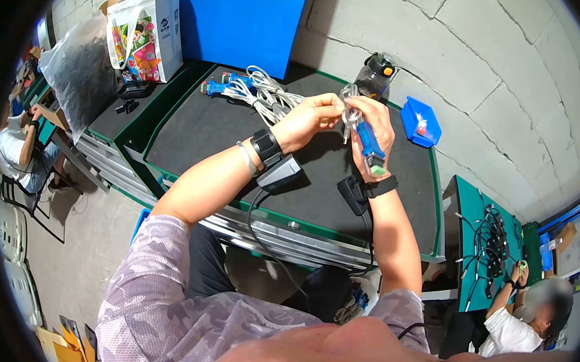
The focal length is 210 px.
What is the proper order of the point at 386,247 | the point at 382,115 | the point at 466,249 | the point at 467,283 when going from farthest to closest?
the point at 466,249 > the point at 467,283 > the point at 386,247 > the point at 382,115

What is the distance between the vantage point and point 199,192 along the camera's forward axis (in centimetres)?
27.9

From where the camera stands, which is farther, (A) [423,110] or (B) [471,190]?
(B) [471,190]

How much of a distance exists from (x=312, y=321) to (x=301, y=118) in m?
0.34

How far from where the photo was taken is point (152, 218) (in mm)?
249

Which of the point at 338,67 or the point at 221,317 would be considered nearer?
the point at 221,317

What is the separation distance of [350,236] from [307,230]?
0.267 ft

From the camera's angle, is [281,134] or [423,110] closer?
[281,134]

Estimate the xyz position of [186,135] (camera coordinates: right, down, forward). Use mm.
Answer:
(-219, -94, 384)

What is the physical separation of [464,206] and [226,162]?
898 mm

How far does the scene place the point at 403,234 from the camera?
306 millimetres

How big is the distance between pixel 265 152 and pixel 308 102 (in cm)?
10.3

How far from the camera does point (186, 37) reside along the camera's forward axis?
0.43 meters

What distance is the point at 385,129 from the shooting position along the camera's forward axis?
27.6cm

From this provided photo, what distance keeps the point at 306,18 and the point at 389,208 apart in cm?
52.6

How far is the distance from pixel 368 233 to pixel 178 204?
33.2cm

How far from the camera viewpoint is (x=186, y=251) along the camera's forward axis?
249 mm

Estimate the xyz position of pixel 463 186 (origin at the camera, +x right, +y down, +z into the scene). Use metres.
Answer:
(0.771, 0.019, 0.677)

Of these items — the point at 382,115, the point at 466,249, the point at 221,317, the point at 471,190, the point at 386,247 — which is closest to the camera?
the point at 221,317

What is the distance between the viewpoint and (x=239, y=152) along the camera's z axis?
0.30m

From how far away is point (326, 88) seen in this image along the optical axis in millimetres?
544

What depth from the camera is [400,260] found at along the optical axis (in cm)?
30.2

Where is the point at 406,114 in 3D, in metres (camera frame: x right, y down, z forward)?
(0.350, -0.206, 0.530)
